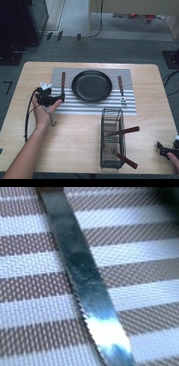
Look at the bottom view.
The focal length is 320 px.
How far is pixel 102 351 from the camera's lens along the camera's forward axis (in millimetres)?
133

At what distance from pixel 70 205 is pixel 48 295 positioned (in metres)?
0.051

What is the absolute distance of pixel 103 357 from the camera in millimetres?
132

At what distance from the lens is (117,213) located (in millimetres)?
176

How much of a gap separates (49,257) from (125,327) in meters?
0.045

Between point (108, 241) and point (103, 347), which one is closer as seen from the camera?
point (103, 347)

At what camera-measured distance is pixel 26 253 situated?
0.486ft

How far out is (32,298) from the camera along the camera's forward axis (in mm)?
138

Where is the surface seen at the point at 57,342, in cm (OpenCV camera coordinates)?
(-1.3, 2.6, 13.1)

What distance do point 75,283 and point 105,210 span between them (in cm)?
5.0

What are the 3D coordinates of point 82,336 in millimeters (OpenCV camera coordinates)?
(-3, 24, 136)

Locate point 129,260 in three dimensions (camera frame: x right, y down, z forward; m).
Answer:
(0.018, -0.008, 0.162)

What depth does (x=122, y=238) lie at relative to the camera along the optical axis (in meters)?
0.168

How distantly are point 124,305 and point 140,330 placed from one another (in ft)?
0.041

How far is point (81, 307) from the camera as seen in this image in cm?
14.1

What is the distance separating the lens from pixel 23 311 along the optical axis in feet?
0.439

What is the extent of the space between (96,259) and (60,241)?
19 mm

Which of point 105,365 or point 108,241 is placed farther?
point 108,241

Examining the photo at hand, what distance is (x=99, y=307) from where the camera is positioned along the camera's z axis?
0.467 ft
